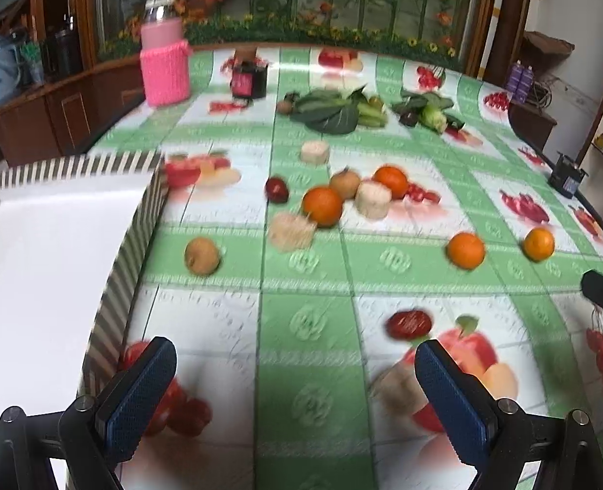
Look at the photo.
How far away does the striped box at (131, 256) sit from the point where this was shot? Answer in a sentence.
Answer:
From where the picture was taken, the striped box at (131, 256) is about 15.8 cm away.
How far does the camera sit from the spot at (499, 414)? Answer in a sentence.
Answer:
In this image, the depth of the spot at (499, 414) is roughly 5.9 cm.
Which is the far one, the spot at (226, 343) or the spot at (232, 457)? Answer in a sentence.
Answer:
Seen from the camera, of the spot at (226, 343) and the spot at (232, 457) the further one is the spot at (226, 343).
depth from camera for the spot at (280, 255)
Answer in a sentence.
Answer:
In camera coordinates, the spot at (280, 255) has a depth of 21.0 cm.
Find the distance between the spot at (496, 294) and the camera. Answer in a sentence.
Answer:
The spot at (496, 294) lies at roughly 20.0 cm from the camera.
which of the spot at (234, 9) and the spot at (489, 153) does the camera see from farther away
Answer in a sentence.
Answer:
Between the spot at (234, 9) and the spot at (489, 153), the greater distance from the camera belongs to the spot at (234, 9).
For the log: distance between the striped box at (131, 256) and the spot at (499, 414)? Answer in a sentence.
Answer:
Between the striped box at (131, 256) and the spot at (499, 414), the distance is 18.8 cm.
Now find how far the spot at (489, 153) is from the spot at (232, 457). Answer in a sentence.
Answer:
From the spot at (232, 457) to the spot at (489, 153) it is 52.5 cm.
